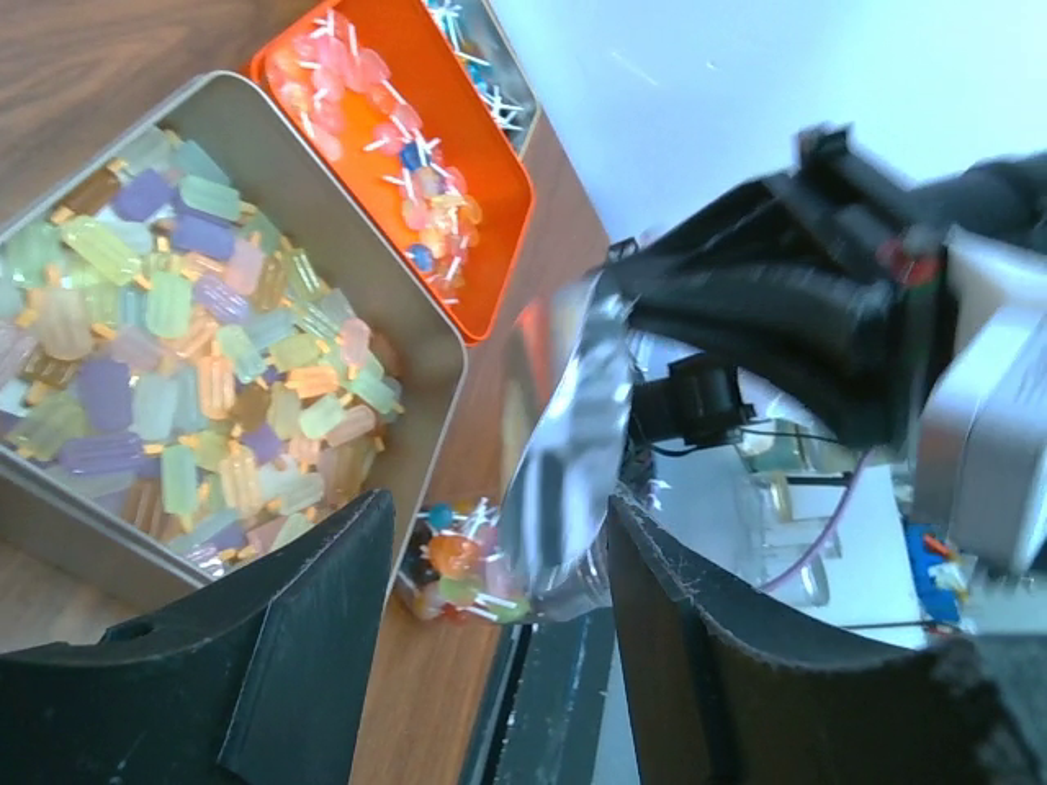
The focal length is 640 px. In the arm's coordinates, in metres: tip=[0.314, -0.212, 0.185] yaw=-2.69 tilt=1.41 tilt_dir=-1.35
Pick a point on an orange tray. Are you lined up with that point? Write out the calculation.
Orange tray: pixel (398, 28)
Where the gripper would land if lowered vertically: (135, 575)
Error right in the picture ≈ 0.060 m
Error up in the picture ≈ 0.358 m
Picture right, in the arm's axes = (cos(yaw), sin(yaw)) = (cos(-2.69), sin(-2.69)) = (-0.900, -0.436)
Picture up, in the arm's axes = (-sin(yaw), cos(yaw)) = (0.436, -0.900)
Move = error right · picture right + error up · picture up = 0.060 · (-0.900, -0.436) + 0.358 · (0.436, -0.900) = (0.102, -0.348) m
Goal = tip + move = (0.314, -0.212) + (0.102, -0.348) = (0.416, -0.560) m
Length of the move = √(0.102² + (-0.348)²) = 0.363 m
Lined up (within 0.02 m)? 0.363 ≥ 0.02, so no
